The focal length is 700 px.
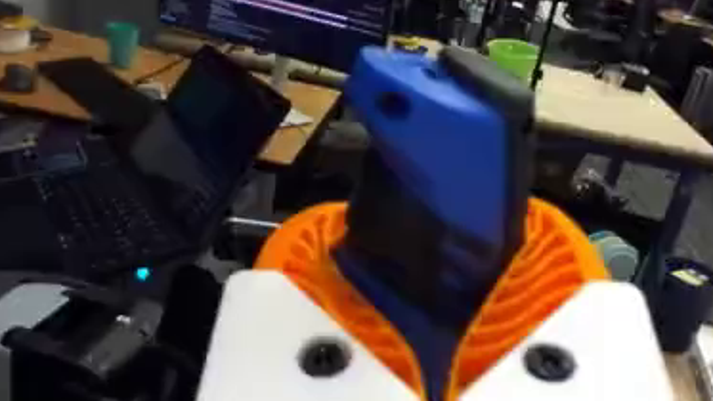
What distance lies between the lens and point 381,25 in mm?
1461

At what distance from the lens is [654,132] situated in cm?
211.6

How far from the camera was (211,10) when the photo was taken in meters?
1.669

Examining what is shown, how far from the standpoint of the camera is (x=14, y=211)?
93.2 centimetres

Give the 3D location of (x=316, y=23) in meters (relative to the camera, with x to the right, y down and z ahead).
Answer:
(-0.087, -0.390, 1.534)

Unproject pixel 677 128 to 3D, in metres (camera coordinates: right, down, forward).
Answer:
(1.053, -0.235, 2.210)

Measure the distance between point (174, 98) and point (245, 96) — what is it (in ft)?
0.541

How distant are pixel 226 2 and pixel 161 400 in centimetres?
138.2

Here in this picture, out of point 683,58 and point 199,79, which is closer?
point 199,79

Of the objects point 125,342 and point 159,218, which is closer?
point 125,342

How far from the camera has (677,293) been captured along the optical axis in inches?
33.13

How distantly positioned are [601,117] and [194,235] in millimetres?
1619

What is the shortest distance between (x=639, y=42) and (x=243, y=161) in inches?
176.69

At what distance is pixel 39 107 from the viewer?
5.031 ft

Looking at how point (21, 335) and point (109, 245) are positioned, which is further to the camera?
point (109, 245)

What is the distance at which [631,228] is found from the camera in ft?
6.697

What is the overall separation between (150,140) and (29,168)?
175 millimetres

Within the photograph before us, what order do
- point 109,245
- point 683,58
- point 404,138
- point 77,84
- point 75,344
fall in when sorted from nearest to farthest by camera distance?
point 404,138 < point 75,344 < point 109,245 < point 77,84 < point 683,58

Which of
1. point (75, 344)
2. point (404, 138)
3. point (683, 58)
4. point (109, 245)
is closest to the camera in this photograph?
point (404, 138)

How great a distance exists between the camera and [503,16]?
4362mm

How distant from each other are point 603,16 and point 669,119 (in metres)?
3.101

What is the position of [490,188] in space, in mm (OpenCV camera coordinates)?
(30, -3, 153)

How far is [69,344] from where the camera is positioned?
1.267 feet
